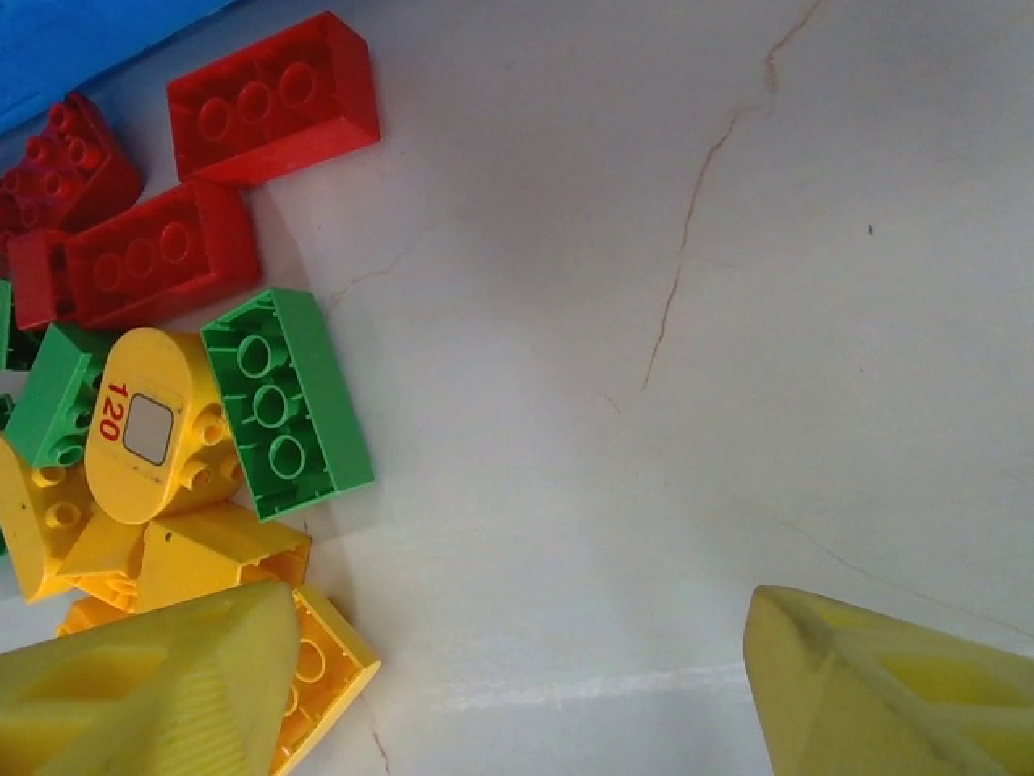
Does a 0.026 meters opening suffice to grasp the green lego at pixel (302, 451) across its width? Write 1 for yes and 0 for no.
0
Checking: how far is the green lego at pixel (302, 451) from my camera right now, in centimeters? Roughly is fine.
Roughly 18 centimeters from the viewpoint.
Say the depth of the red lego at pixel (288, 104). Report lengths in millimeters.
Approximately 183 millimeters.
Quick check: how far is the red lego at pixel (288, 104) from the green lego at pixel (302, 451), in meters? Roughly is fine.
roughly 0.10 meters
